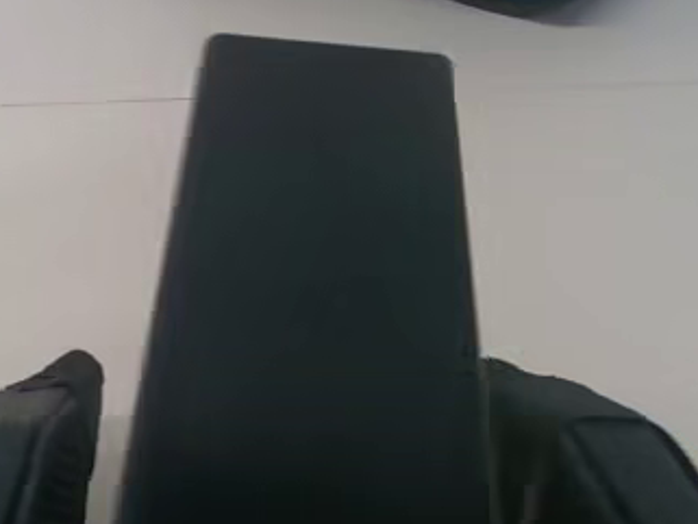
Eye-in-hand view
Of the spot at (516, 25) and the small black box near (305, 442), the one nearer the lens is the small black box near (305, 442).
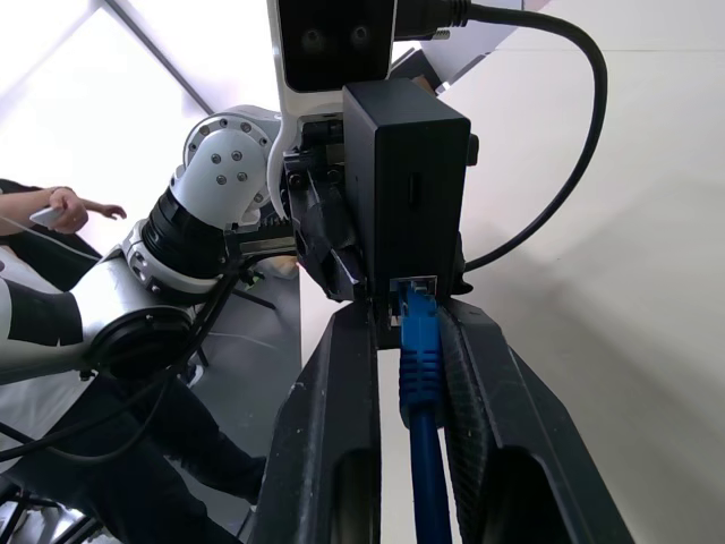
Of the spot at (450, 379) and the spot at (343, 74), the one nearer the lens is the spot at (450, 379).
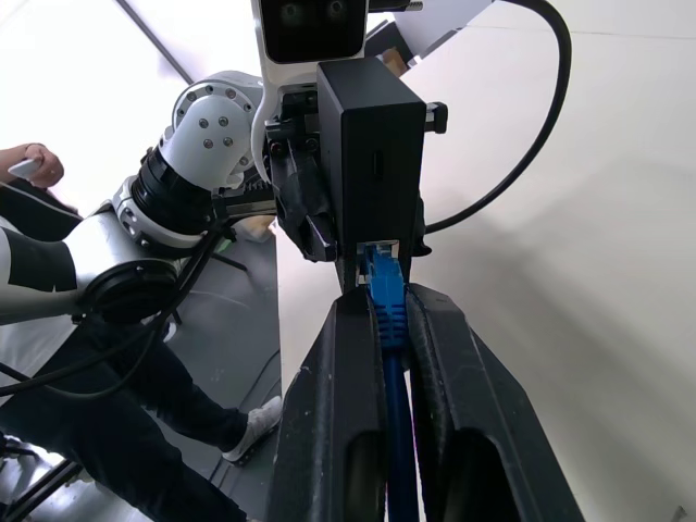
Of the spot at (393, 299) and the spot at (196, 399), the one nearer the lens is the spot at (393, 299).
